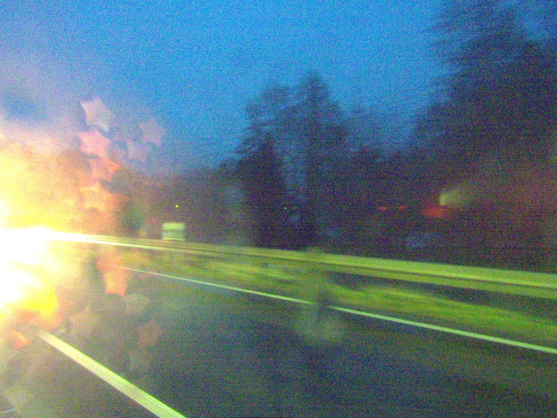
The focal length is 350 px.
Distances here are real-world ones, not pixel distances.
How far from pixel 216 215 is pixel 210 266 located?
77.9 feet

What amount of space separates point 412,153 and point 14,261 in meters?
34.7

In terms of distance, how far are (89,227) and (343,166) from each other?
1373 inches

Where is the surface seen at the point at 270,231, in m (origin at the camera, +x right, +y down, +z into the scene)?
(-1.49, 3.99, 64.38)

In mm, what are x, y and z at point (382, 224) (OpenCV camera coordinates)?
(8839, 1290, 30256)

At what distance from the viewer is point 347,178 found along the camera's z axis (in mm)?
30505

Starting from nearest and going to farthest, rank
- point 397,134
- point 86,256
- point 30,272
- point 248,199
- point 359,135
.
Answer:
point 30,272, point 86,256, point 359,135, point 397,134, point 248,199

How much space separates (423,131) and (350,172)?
1728 cm

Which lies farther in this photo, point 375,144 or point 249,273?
point 249,273

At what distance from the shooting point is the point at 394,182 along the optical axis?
115 feet

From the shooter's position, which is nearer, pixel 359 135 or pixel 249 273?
pixel 359 135

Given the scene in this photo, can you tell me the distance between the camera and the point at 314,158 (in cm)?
4764

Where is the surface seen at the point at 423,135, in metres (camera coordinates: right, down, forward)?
(16.62, -8.23, 41.11)

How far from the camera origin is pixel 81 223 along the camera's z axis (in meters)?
46.6

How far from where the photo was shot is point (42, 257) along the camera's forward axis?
9.44m

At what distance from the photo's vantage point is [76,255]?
12.9 meters

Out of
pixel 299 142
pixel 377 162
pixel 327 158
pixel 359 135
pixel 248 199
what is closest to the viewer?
pixel 377 162

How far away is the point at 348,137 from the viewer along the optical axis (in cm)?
3052

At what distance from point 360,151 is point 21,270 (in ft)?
84.4

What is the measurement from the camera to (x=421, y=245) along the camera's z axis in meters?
36.3

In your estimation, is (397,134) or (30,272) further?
(397,134)

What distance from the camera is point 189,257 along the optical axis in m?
10.7

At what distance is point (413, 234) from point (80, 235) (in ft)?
106
